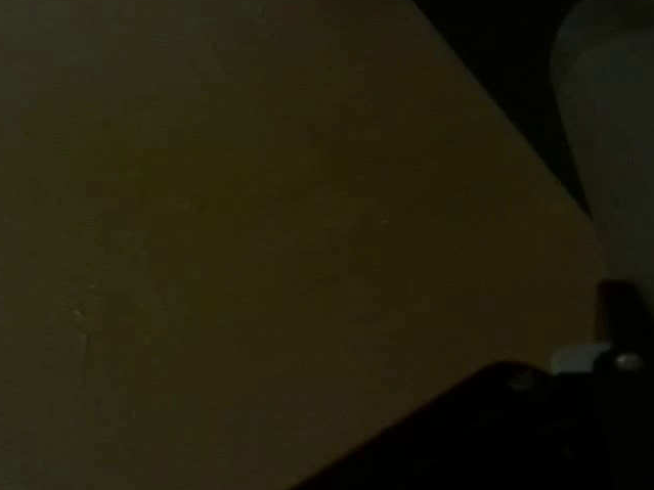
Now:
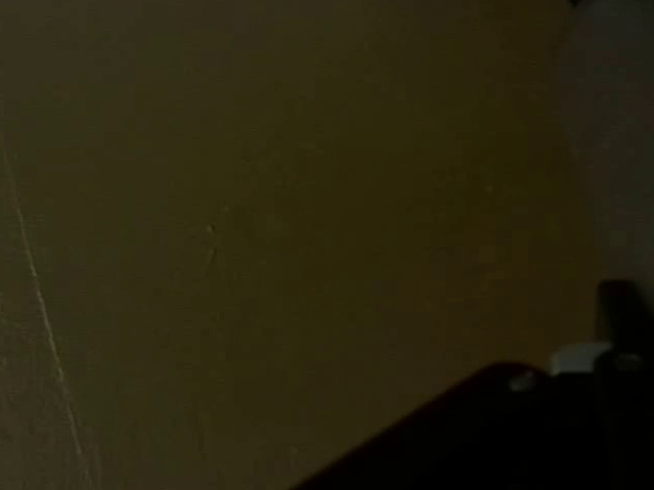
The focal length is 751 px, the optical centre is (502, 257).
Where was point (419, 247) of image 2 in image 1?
[319, 293]
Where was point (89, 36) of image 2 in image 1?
out of view
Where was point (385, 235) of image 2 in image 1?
[280, 287]
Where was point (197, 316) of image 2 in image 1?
[78, 413]
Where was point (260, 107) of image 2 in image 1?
[113, 166]
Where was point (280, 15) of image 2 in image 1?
[119, 62]
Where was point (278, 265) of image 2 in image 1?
[166, 338]
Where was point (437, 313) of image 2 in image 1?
[351, 360]
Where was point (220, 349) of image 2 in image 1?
[114, 445]
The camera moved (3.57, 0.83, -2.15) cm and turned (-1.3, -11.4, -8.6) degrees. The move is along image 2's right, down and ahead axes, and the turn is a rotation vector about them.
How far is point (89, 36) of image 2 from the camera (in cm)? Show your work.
In image 1: out of view, so can't triangulate
Depth by eye ≈ 50.2 cm
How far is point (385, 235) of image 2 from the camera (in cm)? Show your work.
In image 1: (280, 287)
Lens distortion: small
Corrected for the turn = (280, 287) rotated by (1.3, 11.4, 8.6) degrees = (434, 248)
Parallax in x = 434 - 385 = 49 px
Pixels from centre = 434 - 502 = -68 px
Depth = (focal length · move right - pixels from centre · move ahead) / parallax = (751 · 3.57 - (-68) · (-2.15)) / 49 = (2681.07 - 146.2) / 49 = 2534.87 / 49 = 51.7 cm
